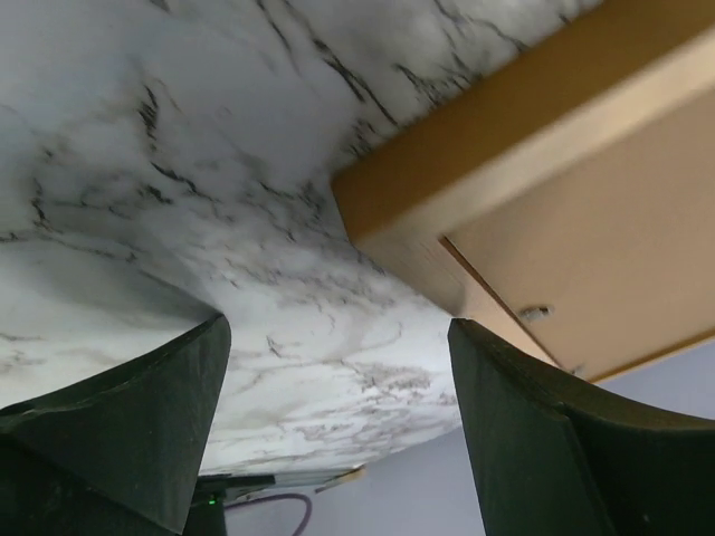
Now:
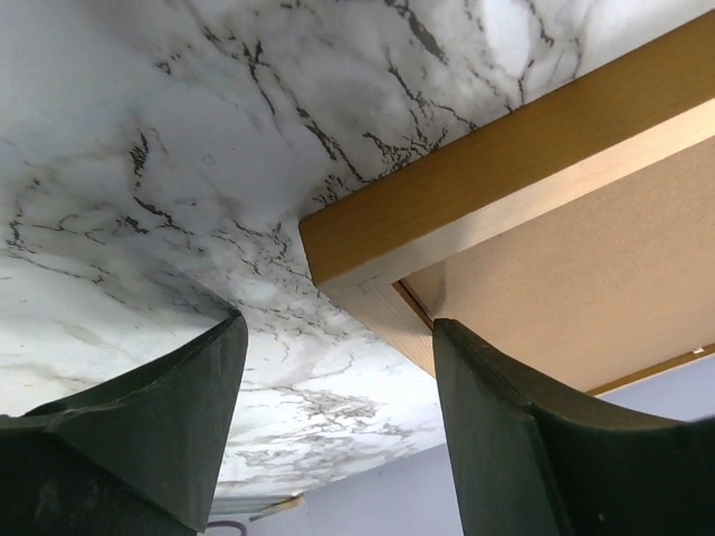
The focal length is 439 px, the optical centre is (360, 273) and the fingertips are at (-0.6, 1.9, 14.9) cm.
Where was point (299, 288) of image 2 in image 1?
[338, 254]
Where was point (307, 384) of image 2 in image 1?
[357, 357]
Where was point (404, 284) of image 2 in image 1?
[451, 241]
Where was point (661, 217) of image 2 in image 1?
out of view
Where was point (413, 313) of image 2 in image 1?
[465, 272]
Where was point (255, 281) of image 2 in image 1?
[291, 250]
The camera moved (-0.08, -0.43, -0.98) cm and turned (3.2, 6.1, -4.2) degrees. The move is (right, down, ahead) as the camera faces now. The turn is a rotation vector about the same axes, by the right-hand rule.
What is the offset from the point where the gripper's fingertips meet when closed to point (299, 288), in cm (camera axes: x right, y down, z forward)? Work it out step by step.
In image 1: (338, 254)
Lens distortion: small
Corrected for the turn = (338, 254) rotated by (-3.2, -6.1, 4.2) degrees = (291, 275)
Disparity in y = 275 - 288 = -13 px
Pixels from centre = 275 - 273 = 2 px
Depth = (focal length * move down - pixels from centre * move ahead) / disparity = (439 * (-0.43) - 2 * (-0.98)) / (-13) = (-188.77 - (-1.96)) / (-13) = -186.81 / (-13) = 14.4 cm
Right of the camera = (x - centre x) * depth / focal length = (299 - 360) * 14.4 / 439 = -2.0 cm
Down from the camera = (y - centre y) * depth / focal length = (288 - 273) * 14.4 / 439 = 0.5 cm
Offset = (right, down, depth) - fingertips = (-2.0, 0.5, 14.4) - (-0.6, 1.9, 14.9) = (-1.4, -1.4, -0.5) cm
Is that point where the fingertips would close? maybe
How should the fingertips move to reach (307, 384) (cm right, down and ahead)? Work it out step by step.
In image 1: (357, 357)
Lens distortion: small
Corrected for the turn = (357, 357) rotated by (-3.2, -6.1, 4.2) degrees = (303, 381)
Disparity in x = 303 - 307 = -4 px, too small to triangulate
Depth by eye ≈ 22.6 cm
Right of the camera = (x - centre x) * depth / focal length = (307 - 360) * 22.6 / 439 = -2.7 cm
Down from the camera = (y - centre y) * depth / focal length = (384 - 273) * 22.6 / 439 = 5.7 cm
Offset = (right, down, depth) - fingertips = (-2.7, 5.7, 22.6) - (-0.6, 1.9, 14.9) = (-2.1, 3.8, 7.7) cm
Is that point where the fingertips would close? no
